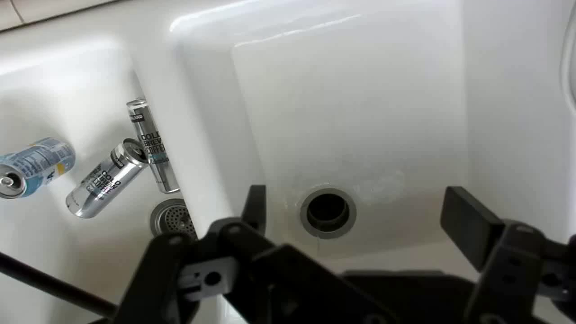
From the camera's viewpoint, the closer of the point at (335, 285) and the point at (477, 83) is the point at (335, 285).
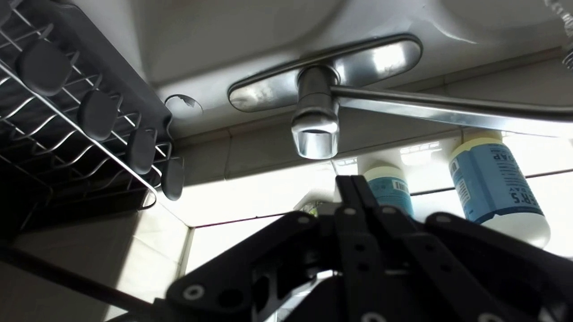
From the camera's viewpoint, the closer of the point at (230, 30) and the point at (97, 233) is the point at (230, 30).
